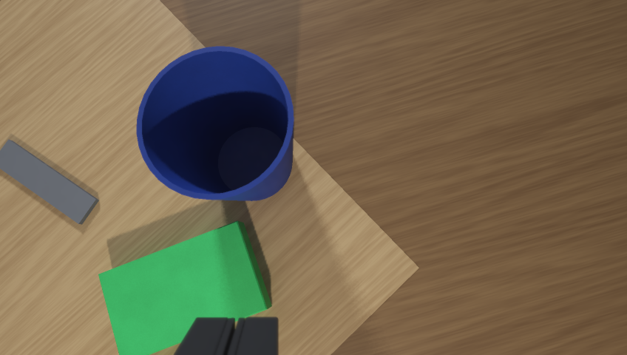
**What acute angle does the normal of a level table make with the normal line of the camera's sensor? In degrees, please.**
12 degrees

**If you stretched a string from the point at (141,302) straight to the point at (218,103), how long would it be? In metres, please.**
0.15 meters

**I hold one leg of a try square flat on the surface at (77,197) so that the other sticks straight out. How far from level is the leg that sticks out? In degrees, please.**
90 degrees

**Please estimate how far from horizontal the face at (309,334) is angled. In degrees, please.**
0 degrees

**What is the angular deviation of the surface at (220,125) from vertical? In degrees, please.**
7 degrees

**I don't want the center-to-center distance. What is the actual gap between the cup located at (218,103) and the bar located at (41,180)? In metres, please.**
0.09 meters

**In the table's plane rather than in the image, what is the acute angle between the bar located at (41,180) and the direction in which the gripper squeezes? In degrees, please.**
32 degrees

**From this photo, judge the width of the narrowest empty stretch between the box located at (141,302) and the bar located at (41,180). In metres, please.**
0.05 meters

